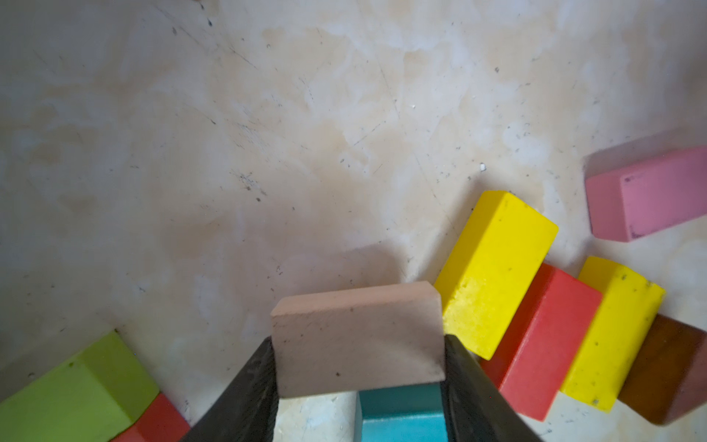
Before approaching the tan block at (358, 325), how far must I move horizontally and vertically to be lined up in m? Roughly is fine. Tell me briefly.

Approximately 0.00 metres right and 0.02 metres up.

